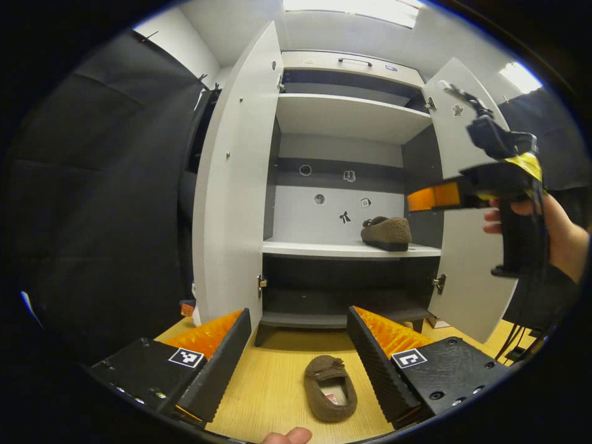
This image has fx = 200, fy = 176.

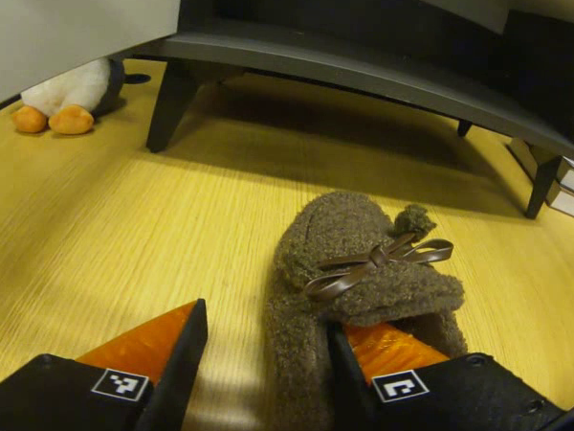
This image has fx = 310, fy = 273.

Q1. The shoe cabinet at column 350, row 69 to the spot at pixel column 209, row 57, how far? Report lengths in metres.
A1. 0.112m

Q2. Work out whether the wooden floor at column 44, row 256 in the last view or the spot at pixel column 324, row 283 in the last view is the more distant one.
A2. the wooden floor at column 44, row 256 in the last view

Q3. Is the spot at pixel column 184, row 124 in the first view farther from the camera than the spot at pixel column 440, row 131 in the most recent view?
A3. yes

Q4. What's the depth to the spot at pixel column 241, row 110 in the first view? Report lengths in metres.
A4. 0.233m

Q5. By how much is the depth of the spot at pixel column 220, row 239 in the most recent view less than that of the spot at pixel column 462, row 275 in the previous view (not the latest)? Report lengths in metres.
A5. 0.094m

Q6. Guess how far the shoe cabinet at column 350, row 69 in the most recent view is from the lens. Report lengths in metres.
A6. 0.208m

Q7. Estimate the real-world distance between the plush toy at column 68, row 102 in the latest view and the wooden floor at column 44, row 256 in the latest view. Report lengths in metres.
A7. 0.213m

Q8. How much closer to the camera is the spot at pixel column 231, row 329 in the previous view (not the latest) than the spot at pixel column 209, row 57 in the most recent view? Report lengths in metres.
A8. 0.089m

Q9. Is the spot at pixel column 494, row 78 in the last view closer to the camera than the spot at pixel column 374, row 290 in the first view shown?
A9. yes

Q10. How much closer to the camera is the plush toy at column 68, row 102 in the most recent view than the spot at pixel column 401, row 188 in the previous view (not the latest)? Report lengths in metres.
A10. 0.426m

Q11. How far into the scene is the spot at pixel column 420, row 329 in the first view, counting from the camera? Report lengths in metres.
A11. 0.386m

